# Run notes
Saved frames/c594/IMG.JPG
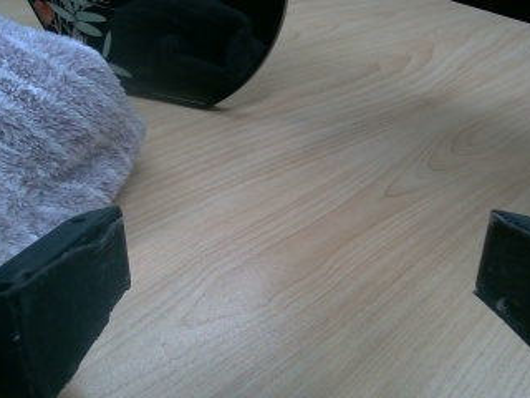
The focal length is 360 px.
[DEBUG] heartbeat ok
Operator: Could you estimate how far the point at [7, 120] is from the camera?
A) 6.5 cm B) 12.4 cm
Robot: B
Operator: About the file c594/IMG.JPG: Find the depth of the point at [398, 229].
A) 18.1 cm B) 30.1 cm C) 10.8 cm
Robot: A
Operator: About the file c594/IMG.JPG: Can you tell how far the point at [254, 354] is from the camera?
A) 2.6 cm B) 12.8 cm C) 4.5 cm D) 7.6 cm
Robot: B
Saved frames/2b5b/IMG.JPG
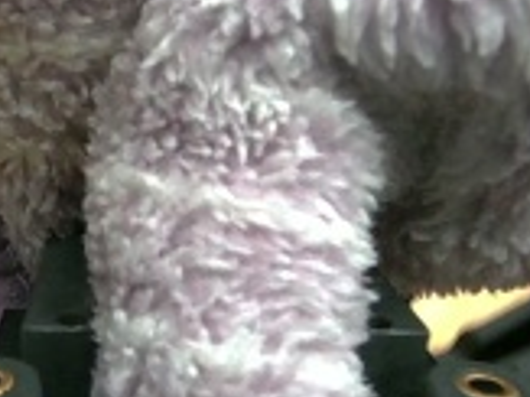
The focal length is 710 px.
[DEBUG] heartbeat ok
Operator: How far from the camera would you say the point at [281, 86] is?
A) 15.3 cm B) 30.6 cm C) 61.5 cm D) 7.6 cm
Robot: D
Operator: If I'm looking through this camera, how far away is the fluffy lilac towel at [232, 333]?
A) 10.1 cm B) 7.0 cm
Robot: B
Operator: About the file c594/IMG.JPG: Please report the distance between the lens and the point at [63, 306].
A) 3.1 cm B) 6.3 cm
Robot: B
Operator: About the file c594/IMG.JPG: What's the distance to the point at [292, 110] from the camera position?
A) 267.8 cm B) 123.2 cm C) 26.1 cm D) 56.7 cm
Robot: C
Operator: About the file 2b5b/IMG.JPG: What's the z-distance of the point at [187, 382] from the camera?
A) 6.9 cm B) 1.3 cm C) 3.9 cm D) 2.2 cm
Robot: A
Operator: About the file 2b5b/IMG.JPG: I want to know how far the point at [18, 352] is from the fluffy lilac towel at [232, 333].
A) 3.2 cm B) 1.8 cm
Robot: A
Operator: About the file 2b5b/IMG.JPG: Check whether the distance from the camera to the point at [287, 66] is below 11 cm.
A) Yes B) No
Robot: A
